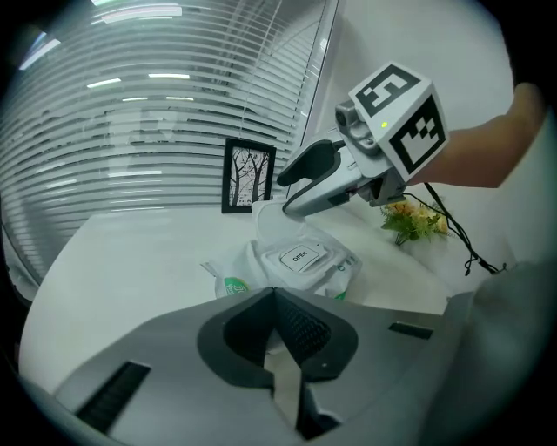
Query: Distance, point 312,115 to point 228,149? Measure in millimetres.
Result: I get 268 mm.
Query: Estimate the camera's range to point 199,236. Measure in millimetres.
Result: 220 mm from the camera.
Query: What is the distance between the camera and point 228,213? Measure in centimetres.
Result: Maybe 30.8 cm.
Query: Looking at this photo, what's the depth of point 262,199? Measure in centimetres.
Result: The camera is 33.8 cm from point 262,199.
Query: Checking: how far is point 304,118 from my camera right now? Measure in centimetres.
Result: Roughly 32.1 cm.
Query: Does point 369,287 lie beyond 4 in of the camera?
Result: yes
